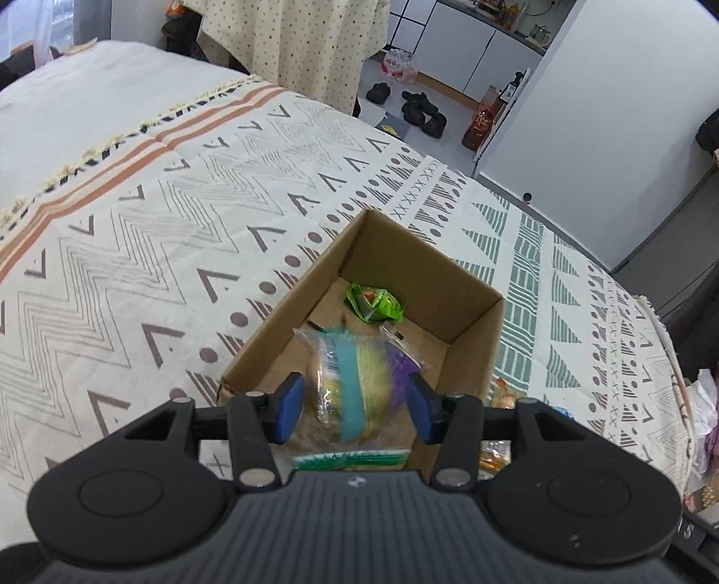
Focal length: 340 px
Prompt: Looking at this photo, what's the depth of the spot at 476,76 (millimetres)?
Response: About 1947 mm.

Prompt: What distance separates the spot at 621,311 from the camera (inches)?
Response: I'd say 19.6 in.

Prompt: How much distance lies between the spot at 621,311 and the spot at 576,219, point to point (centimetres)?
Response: About 108.1 cm.

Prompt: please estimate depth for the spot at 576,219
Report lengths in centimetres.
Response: Depth: 133.0 cm.

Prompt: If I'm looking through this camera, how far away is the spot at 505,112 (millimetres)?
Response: It's 1336 mm away.

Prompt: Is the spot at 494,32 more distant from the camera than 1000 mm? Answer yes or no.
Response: yes

